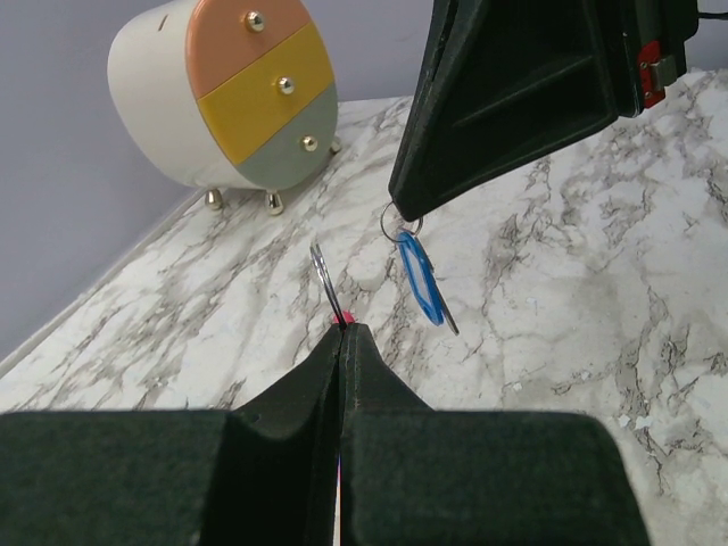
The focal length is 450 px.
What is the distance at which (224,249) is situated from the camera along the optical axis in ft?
1.884

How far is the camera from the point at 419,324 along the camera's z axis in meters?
0.385

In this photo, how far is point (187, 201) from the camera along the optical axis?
0.715m

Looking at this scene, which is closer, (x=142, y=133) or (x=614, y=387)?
(x=614, y=387)

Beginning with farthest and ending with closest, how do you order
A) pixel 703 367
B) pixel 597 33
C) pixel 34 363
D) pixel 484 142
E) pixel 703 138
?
pixel 34 363 → pixel 703 138 → pixel 703 367 → pixel 484 142 → pixel 597 33

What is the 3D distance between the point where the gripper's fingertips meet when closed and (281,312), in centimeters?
31.4

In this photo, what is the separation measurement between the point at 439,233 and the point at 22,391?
0.490m

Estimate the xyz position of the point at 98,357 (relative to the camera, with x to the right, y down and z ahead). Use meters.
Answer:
(-0.299, 0.087, 0.490)

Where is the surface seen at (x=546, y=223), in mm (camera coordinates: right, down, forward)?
(171, -53, 427)

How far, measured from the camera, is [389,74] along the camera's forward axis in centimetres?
77.8

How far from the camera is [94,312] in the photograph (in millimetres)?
560

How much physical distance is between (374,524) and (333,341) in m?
0.095

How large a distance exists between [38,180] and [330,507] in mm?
660

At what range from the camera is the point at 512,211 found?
1.499 ft

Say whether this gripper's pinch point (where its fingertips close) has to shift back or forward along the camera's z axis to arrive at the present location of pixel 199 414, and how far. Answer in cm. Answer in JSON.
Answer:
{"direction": "back", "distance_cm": 11.6}

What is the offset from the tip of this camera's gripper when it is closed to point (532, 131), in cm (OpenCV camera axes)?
(6.7, -7.2, 1.2)

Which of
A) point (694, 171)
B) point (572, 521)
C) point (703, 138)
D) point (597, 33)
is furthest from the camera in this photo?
point (703, 138)

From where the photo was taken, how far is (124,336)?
1.652 feet

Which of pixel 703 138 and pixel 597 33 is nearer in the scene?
pixel 597 33

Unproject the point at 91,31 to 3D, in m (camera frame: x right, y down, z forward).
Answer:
(-0.366, -0.328, 0.584)

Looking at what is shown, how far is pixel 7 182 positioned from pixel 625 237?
2.234 ft

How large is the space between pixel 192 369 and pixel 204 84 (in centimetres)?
29.0

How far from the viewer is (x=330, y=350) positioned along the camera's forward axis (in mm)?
115

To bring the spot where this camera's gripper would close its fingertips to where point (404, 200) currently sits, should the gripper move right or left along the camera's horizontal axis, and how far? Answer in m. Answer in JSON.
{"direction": "right", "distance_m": 0.021}

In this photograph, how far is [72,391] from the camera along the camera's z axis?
46.2 cm

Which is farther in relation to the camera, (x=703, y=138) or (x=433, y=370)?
(x=703, y=138)

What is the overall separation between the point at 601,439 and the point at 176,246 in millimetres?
653
